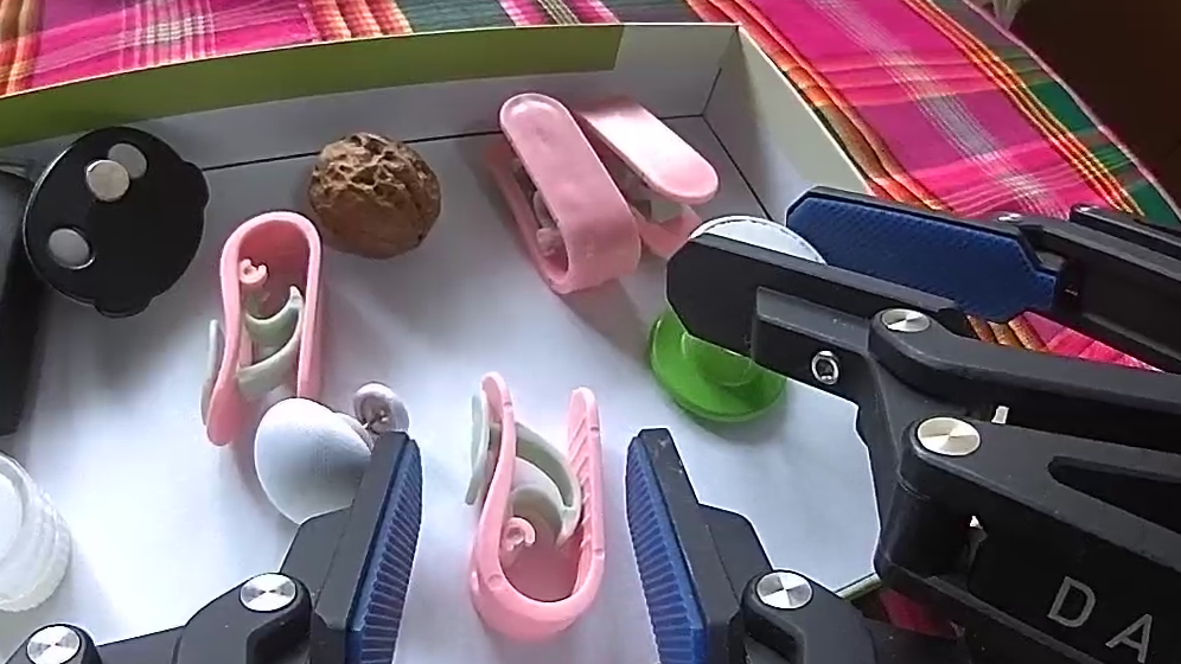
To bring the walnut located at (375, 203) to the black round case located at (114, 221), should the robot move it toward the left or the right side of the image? Left.
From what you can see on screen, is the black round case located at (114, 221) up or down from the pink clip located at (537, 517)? Up.
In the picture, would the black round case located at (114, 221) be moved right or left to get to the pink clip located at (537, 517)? Right.
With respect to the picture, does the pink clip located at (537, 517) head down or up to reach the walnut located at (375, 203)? Up.
